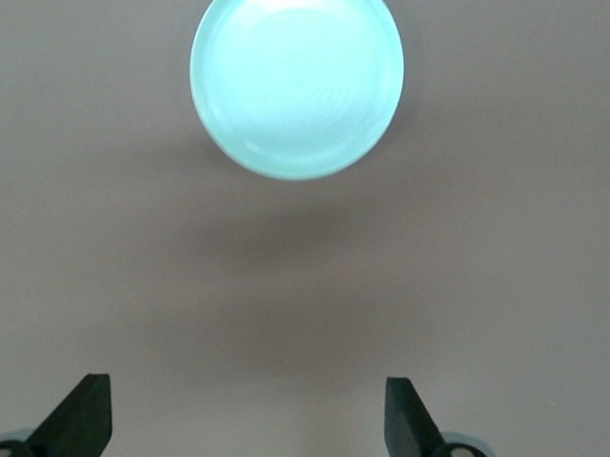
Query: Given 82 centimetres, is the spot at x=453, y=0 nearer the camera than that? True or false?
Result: True
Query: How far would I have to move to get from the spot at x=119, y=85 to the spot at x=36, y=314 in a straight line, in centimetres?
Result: 26.4 centimetres
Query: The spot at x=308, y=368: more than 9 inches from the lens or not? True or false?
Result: True
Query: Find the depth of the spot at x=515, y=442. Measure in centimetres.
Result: 56.4 centimetres
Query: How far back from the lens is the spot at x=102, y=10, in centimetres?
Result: 37.5 centimetres
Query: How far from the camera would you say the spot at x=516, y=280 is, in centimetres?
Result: 49.6 centimetres
